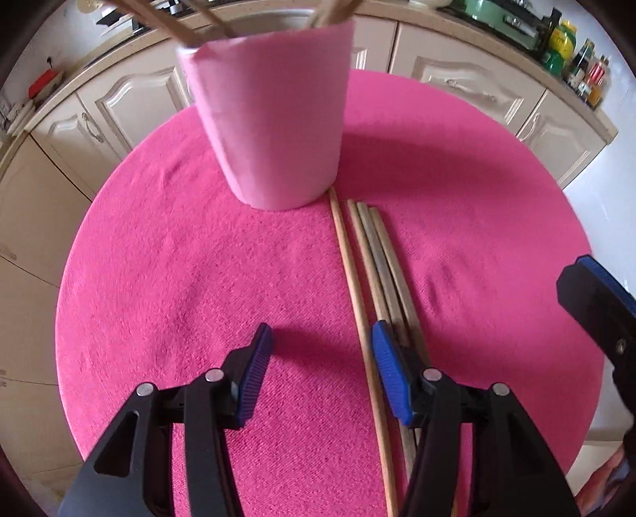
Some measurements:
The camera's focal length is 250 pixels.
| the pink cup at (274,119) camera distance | 88 mm |
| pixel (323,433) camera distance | 105 mm |
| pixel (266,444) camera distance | 102 mm |
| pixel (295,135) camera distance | 100 mm |
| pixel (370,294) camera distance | 133 mm |
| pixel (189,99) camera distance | 427 mm |
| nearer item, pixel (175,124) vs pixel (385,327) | pixel (385,327) |
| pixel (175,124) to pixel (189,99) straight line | 382 mm |
